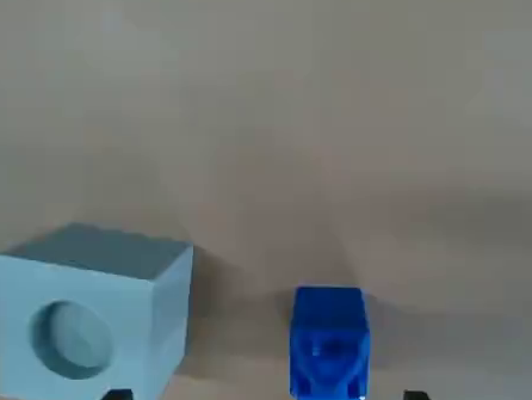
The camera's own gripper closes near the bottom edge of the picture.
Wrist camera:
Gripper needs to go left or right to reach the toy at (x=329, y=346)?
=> right
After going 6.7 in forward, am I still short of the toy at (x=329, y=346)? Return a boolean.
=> False
